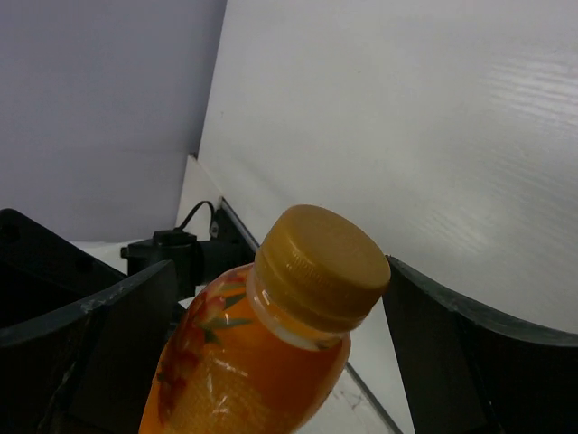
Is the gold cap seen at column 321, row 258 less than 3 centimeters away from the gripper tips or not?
No
